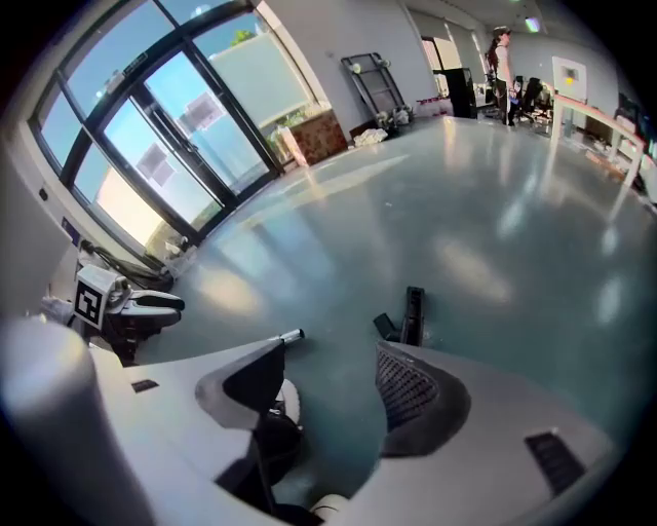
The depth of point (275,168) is 1.868 metres.
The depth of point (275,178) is 1.951 metres.
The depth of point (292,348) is 0.439 metres.
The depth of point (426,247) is 0.445 metres.
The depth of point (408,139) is 1.097 metres.
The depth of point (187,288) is 1.199 metres.
